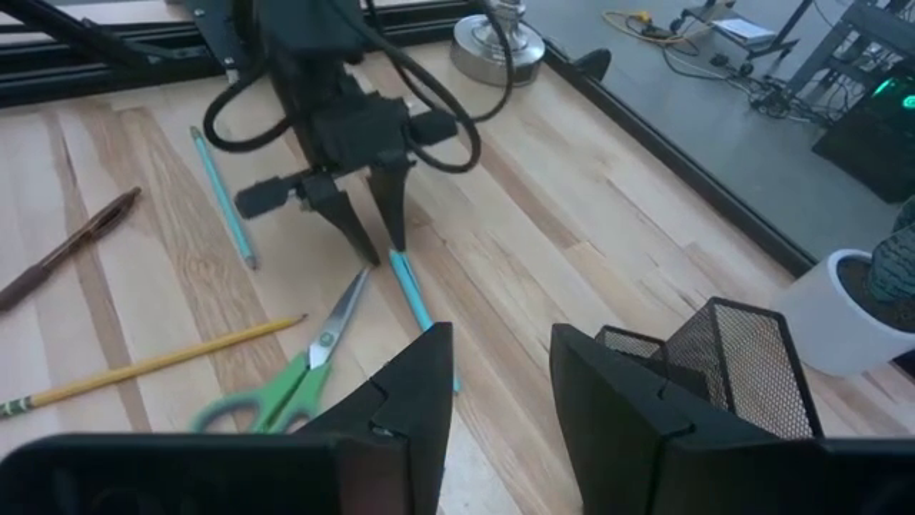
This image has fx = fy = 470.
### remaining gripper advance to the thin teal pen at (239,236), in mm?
273 mm.

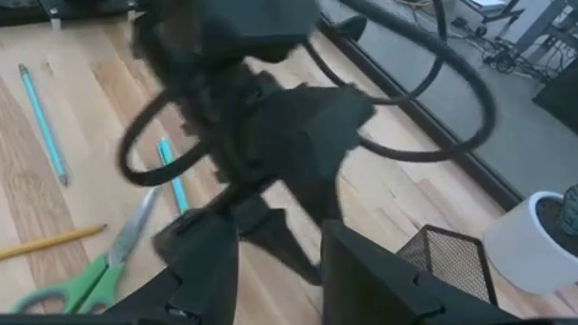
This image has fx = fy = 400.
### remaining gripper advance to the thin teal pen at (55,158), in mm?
286 mm.

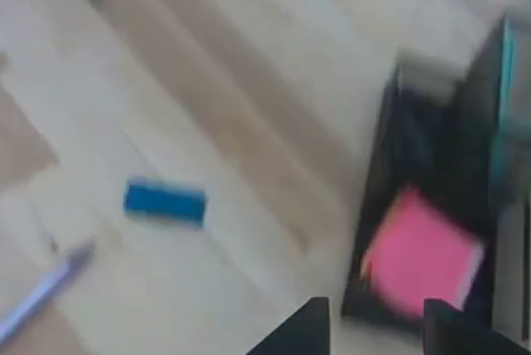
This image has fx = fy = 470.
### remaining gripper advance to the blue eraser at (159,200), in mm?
199 mm.

